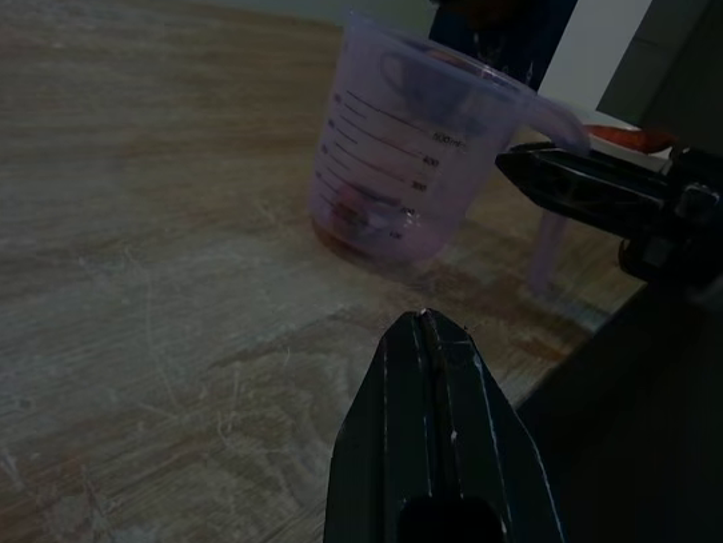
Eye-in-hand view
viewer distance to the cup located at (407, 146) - 245 mm
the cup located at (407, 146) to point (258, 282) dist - 92 mm
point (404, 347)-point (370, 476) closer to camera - point (370, 476)
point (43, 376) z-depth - 171 mm
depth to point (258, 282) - 246 mm
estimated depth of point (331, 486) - 74 mm
